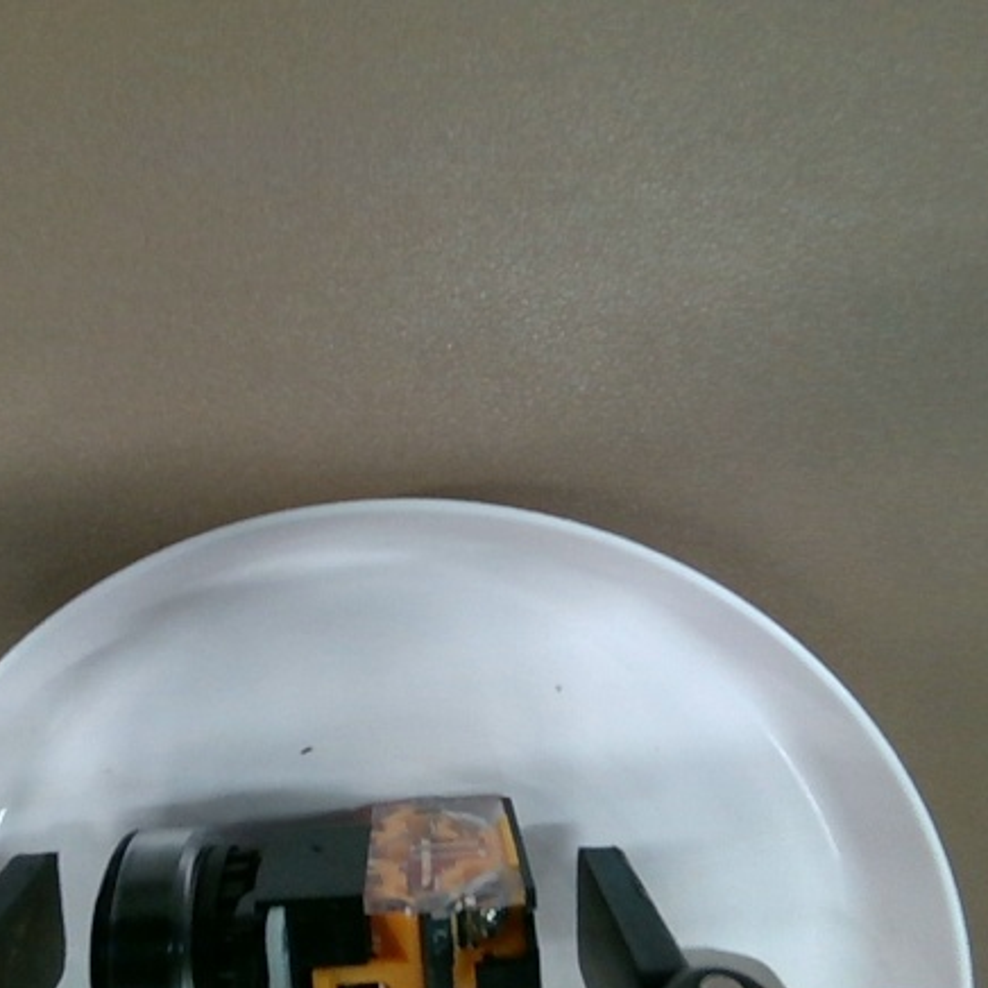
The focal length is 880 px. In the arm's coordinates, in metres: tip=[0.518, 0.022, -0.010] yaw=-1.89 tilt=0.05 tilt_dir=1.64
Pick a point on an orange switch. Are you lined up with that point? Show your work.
Orange switch: pixel (352, 939)
Spot straight below the gripper: (318, 866)
Gap right in the picture ≈ 0.009 m
Gap up in the picture ≈ 0.007 m (as if seen from straight overhead; perspective puts the point's pixel below the landing spot)
Picture right, in the arm's axes = (cos(yaw), sin(yaw)) = (cos(-1.89), sin(-1.89)) = (-0.314, -0.949)
Picture up, in the arm's axes = (-sin(yaw), cos(yaw)) = (0.949, -0.314)
Move = gap right × picture right + gap up × picture up = 0.009 × (-0.314, -0.949) + 0.007 × (0.949, -0.314) = (0.004, -0.011) m
Target = tip + move = (0.518, 0.022) + (0.004, -0.011) = (0.522, 0.011) m
Distance to move = √(0.004² + (-0.011)²) = 0.012 m
Lined up (within 0.02 m)? 0.012 < 0.02, so yes
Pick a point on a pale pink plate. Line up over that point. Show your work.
Pale pink plate: pixel (418, 637)
Spot straight below the gripper: (318, 866)
Gap right in the picture ≈ 0.019 m
Gap up in the picture ≈ 0.045 m
Picture right, in the arm's axes = (cos(yaw), sin(yaw)) = (cos(-1.89), sin(-1.89)) = (-0.314, -0.949)
Picture up, in the arm's axes = (-sin(yaw), cos(yaw)) = (0.949, -0.314)
Move = gap right × picture right + gap up × picture up = 0.019 × (-0.314, -0.949) + 0.045 × (0.949, -0.314) = (0.037, -0.032) m
Target = tip + move = (0.518, 0.022) + (0.037, -0.032) = (0.555, -0.010) m
Distance to move = √(0.037² + (-0.032)²) = 0.049 m
Lined up before moving (within 0.02 m)? 0.049 ≥ 0.02, so no
